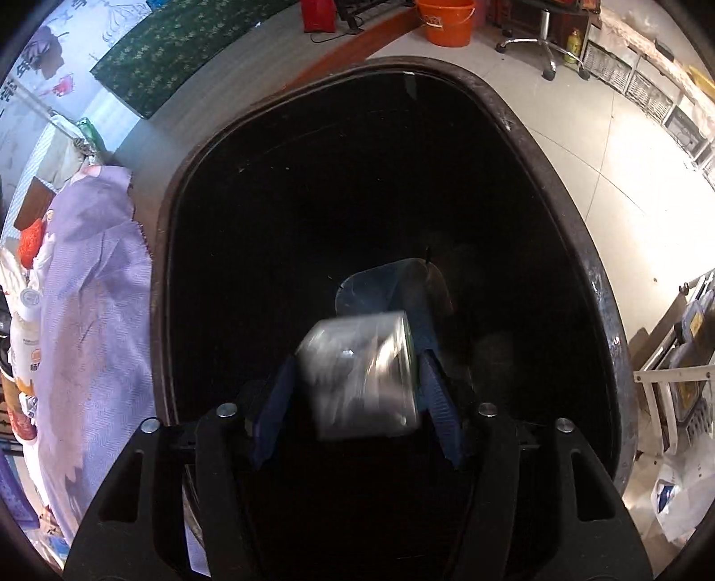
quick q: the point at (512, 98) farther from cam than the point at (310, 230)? yep
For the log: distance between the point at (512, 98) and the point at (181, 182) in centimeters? 112.7 cm
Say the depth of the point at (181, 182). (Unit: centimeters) 13.7 cm
